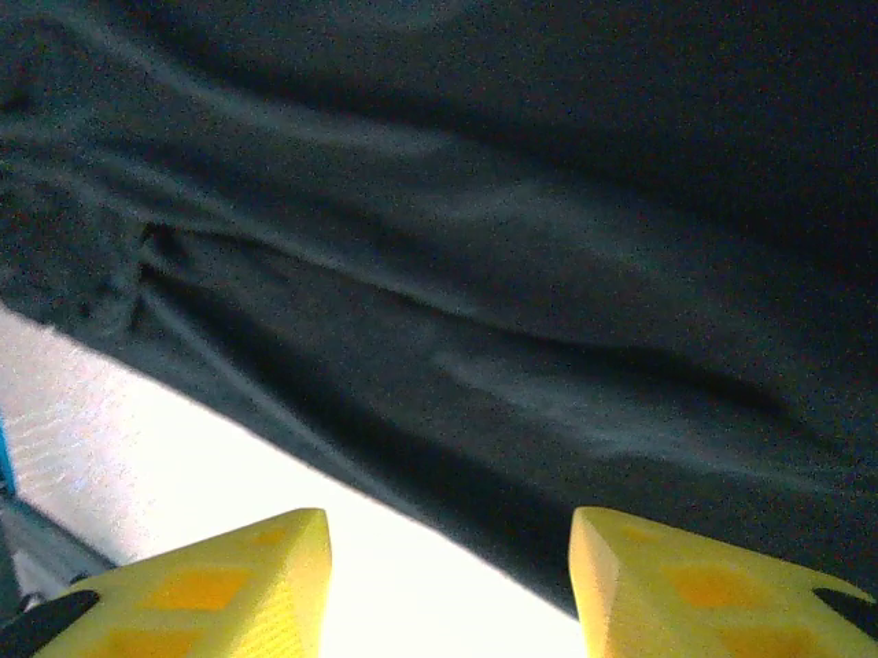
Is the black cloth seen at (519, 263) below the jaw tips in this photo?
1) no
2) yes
1
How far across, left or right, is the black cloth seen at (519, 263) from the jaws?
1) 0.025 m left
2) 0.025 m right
2
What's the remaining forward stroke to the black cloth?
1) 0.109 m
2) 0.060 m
1
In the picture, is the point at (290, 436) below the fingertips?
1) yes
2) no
2
